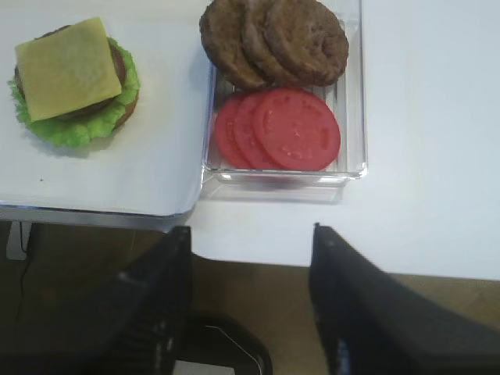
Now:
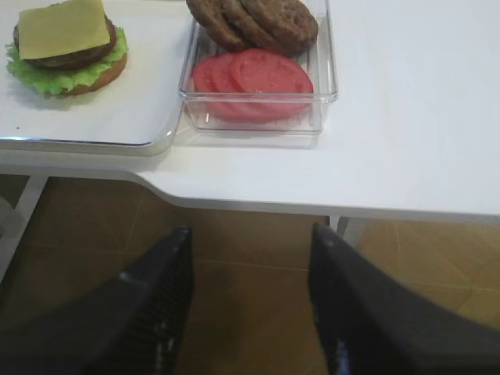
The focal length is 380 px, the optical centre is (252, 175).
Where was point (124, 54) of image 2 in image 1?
[137, 91]
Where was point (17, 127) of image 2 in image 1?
[41, 179]
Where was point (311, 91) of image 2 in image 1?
[337, 139]
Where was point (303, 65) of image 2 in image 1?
[329, 96]
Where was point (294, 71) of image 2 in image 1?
[319, 112]
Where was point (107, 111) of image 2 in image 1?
[127, 159]
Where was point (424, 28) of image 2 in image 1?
[467, 35]
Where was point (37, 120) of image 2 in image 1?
[58, 171]
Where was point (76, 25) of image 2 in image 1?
[83, 66]
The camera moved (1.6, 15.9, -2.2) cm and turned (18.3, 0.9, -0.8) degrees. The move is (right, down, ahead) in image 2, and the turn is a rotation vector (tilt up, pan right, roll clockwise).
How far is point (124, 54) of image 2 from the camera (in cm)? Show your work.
Match in image 1: (137, 91)
Lens distortion: small
Without the rotation = (137, 91) rotated by (-18.3, -0.9, 0.8) degrees = (133, 212)
Parallax in y = 212 - 54 = 158 px
Pixels from centre = 212 - 175 = 37 px
Depth = (focal length × move down - pixels from centre × move ahead) / parallax = (380 × 15.9 - 37 × (-2.2)) / 158 = (6042 - (-81.4)) / 158 = 6123.4 / 158 = 38.8 cm
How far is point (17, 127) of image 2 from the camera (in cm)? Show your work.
Match in image 1: (41, 179)
Lens distortion: small
Without the rotation = (41, 179) rotated by (-18.3, -0.9, 0.8) degrees = (20, 302)
Parallax in y = 302 - 127 = 175 px
Pixels from centre = 302 - 175 = 127 px
Depth = (focal length × move down - pixels from centre × move ahead) / parallax = (380 × 15.9 - 127 × (-2.2)) / 175 = (6042 - (-279.4)) / 175 = 6321.4 / 175 = 36.1 cm
